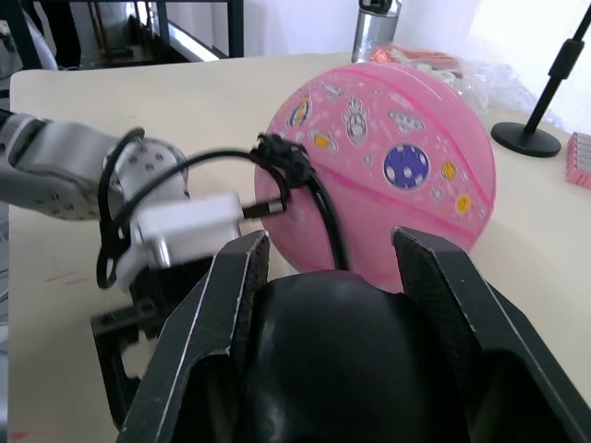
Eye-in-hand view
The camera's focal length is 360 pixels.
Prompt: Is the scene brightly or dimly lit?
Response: The scene is brightly lit.

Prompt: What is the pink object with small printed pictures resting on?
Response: A pale tabletop.

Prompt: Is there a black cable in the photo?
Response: Yes, there is.

Prompt: Length of the straight line joining the black fitting near (276, 158) and the point near (406, 175)? (in centimeters) No need to be exact. Number only.
Response: 8

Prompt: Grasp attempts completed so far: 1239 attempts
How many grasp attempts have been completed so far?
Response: 1239 grasp attempts have been completed so far.

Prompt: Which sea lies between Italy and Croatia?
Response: The Adriatic Sea lies between Italy and Croatia.

